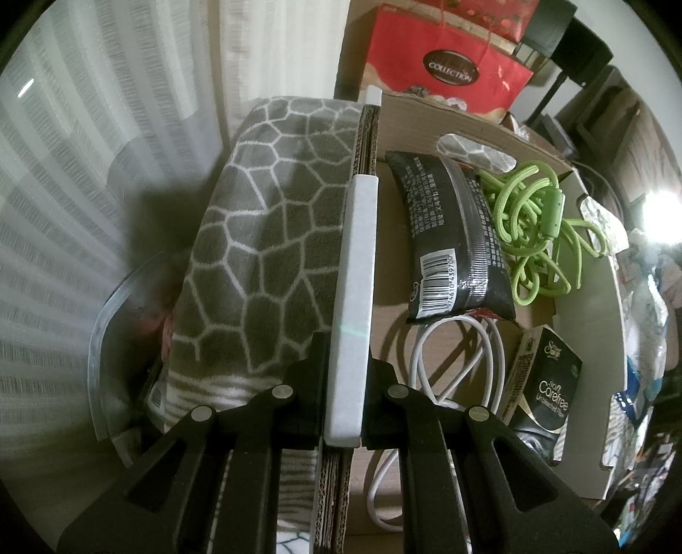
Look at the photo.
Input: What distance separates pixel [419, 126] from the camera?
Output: Estimated at 14.2 cm.
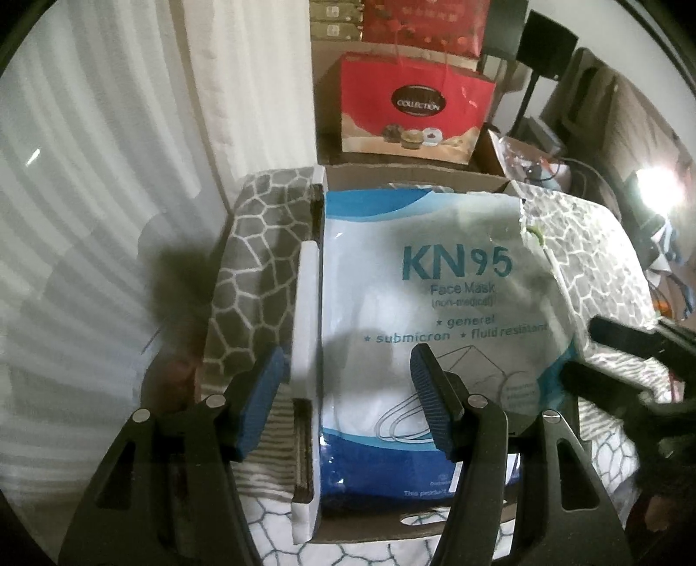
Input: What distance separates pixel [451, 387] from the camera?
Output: Estimated at 8.5 cm.
